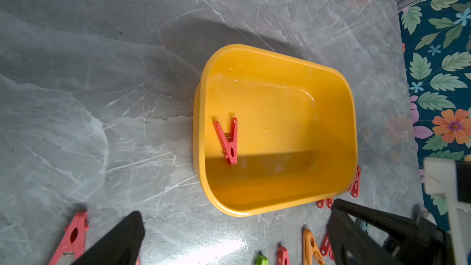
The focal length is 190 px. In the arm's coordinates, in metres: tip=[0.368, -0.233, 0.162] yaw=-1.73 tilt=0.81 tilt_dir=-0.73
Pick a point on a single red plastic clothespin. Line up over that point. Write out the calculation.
Single red plastic clothespin: at (224, 142)
Going straight down, the gripper lands at: (177, 181)
Error right in the image ≈ 0.052 m
Error up in the image ≈ 0.042 m
Image right, in the arm's axes = (cos(yaw), sin(yaw)) = (cos(-1.73), sin(-1.73)) = (-0.159, -0.987)
Image up, in the arm's axes = (-sin(yaw), cos(yaw)) = (0.987, -0.159)
Move = error right · image right + error up · image up = 0.052 · (-0.159, -0.987) + 0.042 · (0.987, -0.159) = (0.033, -0.058) m
Target = tip + move = (0.368, -0.233) + (0.033, -0.058) = (0.401, -0.291) m
Distance to move = √(0.033² + (-0.058)²) = 0.067 m
Lined up before moving (within 0.02 m)? 0.067 ≥ 0.02, so no
